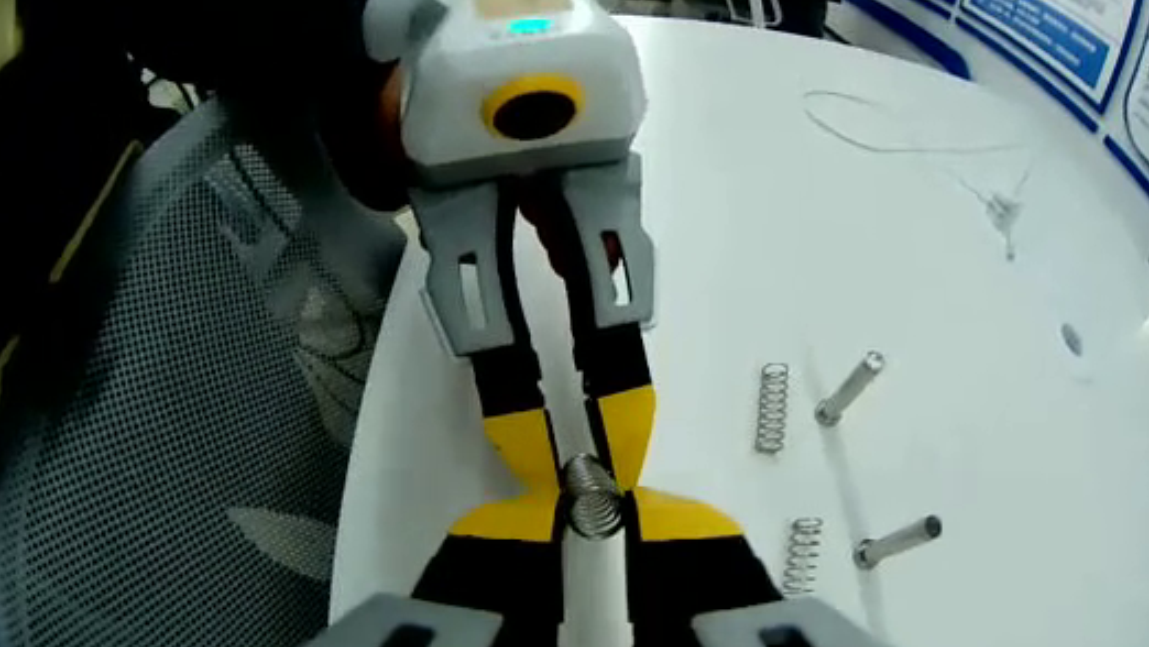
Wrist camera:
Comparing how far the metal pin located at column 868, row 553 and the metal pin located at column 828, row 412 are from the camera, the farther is the metal pin located at column 828, row 412.
